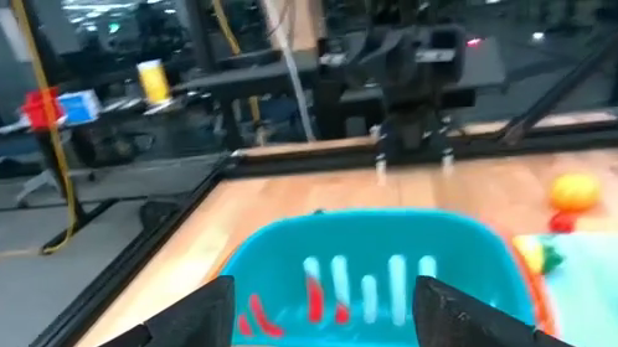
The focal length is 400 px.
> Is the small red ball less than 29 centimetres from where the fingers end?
no
